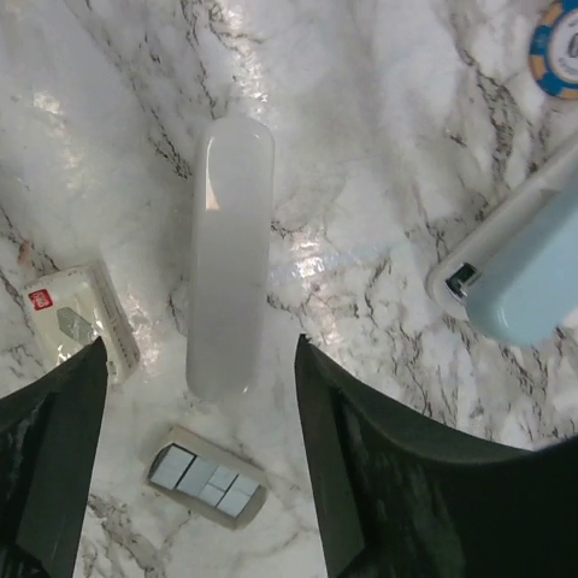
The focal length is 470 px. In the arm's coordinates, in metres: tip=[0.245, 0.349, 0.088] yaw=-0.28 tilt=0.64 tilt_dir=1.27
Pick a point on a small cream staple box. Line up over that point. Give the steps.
Small cream staple box: pixel (74, 306)
Where the gripper would land: (202, 332)
Gap right in the image ≈ -0.055 m
Gap up in the image ≈ 0.001 m
Image right, in the arm's axes = (cos(yaw), sin(yaw)) = (cos(-0.28), sin(-0.28)) = (0.961, -0.276)
Image up, in the arm's axes = (-sin(yaw), cos(yaw)) = (0.276, 0.961)
Move = gap right × image right + gap up × image up = -0.055 × (0.961, -0.276) + 0.001 × (0.276, 0.961) = (-0.053, 0.016) m
Target = tip + move = (0.245, 0.349) + (-0.053, 0.016) = (0.192, 0.365) m
Length of the move = √((-0.053)² + 0.016²) = 0.055 m
Already lined up (within 0.02 m)? 0.055 ≥ 0.02, so no
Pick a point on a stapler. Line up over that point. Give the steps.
Stapler: pixel (528, 265)
Where the gripper would land: (202, 332)
Gap right in the image ≈ 0.115 m
Gap up in the image ≈ 0.022 m
Image right, in the arm's axes = (cos(yaw), sin(yaw)) = (cos(-0.28), sin(-0.28)) = (0.961, -0.276)
Image up, in the arm's axes = (-sin(yaw), cos(yaw)) = (0.276, 0.961)
Move = gap right × image right + gap up × image up = 0.115 × (0.961, -0.276) + 0.022 × (0.276, 0.961) = (0.117, -0.011) m
Target = tip + move = (0.245, 0.349) + (0.117, -0.011) = (0.362, 0.338) m
Length of the move = √(0.117² + (-0.011)²) = 0.118 m
Already lined up (within 0.02 m)? 0.118 ≥ 0.02, so no
